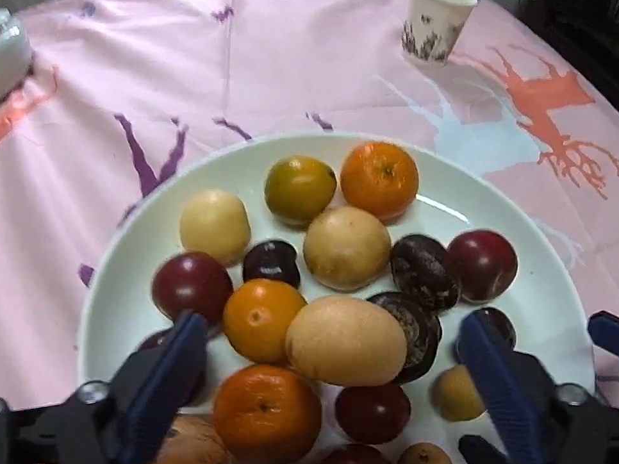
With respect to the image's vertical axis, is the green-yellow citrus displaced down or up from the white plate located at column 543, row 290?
up

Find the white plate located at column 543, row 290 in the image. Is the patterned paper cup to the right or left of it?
left

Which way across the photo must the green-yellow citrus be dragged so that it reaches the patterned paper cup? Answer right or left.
right

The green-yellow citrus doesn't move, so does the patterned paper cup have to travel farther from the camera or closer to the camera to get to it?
closer

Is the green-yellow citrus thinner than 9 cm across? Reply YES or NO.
YES

